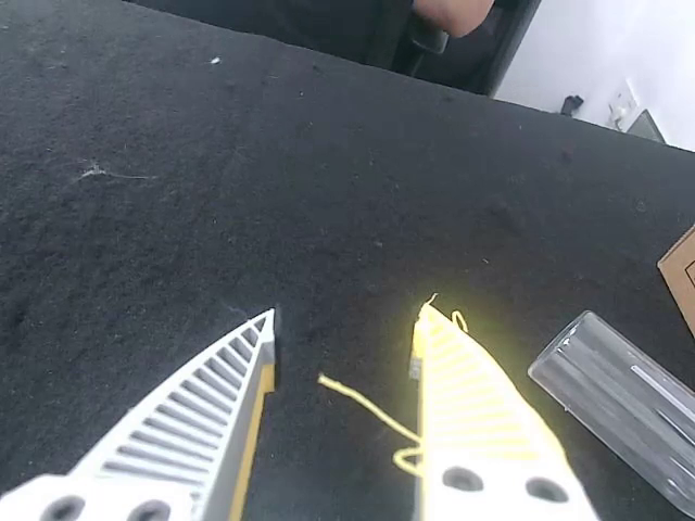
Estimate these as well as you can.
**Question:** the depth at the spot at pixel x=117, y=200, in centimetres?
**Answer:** 26.6

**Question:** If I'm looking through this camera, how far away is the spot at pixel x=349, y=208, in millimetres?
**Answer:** 299

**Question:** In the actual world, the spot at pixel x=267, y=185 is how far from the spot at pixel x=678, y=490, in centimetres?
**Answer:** 25.2

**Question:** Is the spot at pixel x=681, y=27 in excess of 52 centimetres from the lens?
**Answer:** yes

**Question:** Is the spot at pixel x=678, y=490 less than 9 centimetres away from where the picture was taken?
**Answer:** no

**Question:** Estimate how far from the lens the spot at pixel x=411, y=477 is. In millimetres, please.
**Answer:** 202

